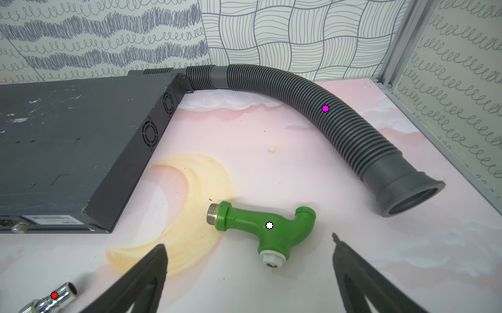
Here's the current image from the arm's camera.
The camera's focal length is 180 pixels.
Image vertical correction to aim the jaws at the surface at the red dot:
down
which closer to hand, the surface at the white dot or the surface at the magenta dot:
the surface at the white dot
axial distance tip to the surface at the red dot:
1.7 cm
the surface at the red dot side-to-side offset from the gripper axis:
16.1 cm left
